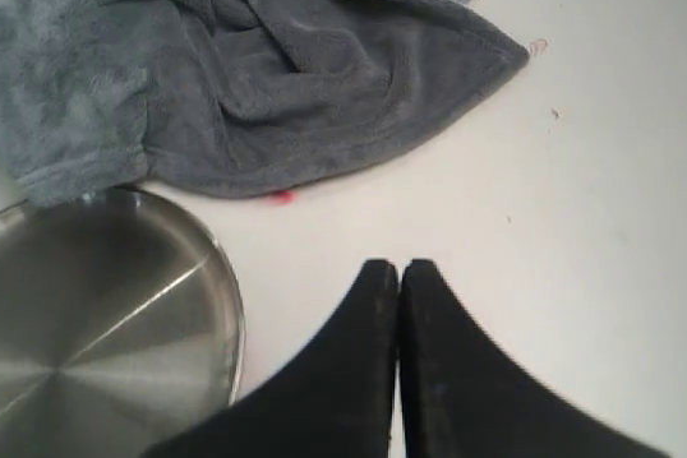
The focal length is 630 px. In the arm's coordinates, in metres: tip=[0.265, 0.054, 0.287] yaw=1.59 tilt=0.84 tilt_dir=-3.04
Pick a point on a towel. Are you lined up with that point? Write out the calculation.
Towel: at (239, 60)
Where the gripper would land, going straight down: (428, 444)
Gap right in the image ≈ -0.152 m
Gap up in the image ≈ 0.295 m
Image right, in the arm's axes = (cos(yaw), sin(yaw)) = (cos(1.59), sin(1.59)) = (-0.019, 1.000)
Image up, in the arm's axes = (-sin(yaw), cos(yaw)) = (-1.000, -0.019)
Move = gap right × image right + gap up × image up = -0.152 × (-0.019, 1.000) + 0.295 × (-1.000, -0.019) = (-0.292, -0.158) m
Target = tip + move = (0.265, 0.054) + (-0.292, -0.158) = (-0.027, -0.104) m
Length of the move = √((-0.292)² + (-0.158)²) = 0.332 m
Lined up (within 0.02 m)? 0.332 ≥ 0.02, so no
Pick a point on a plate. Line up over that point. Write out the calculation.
Plate: at (92, 315)
Where the gripper would land, going straight down: (428, 444)
Gap right in the image ≈ -0.230 m
Gap up in the image ≈ 0.081 m
Image right, in the arm's axes = (cos(yaw), sin(yaw)) = (cos(1.59), sin(1.59)) = (-0.019, 1.000)
Image up, in the arm's axes = (-sin(yaw), cos(yaw)) = (-1.000, -0.019)
Move = gap right × image right + gap up × image up = -0.230 × (-0.019, 1.000) + 0.081 × (-1.000, -0.019) = (-0.077, -0.232) m
Target = tip + move = (0.265, 0.054) + (-0.077, -0.232) = (0.188, -0.178) m
Length of the move = √((-0.077)² + (-0.232)²) = 0.244 m
Lined up already (within 0.02 m)? 0.244 ≥ 0.02, so no
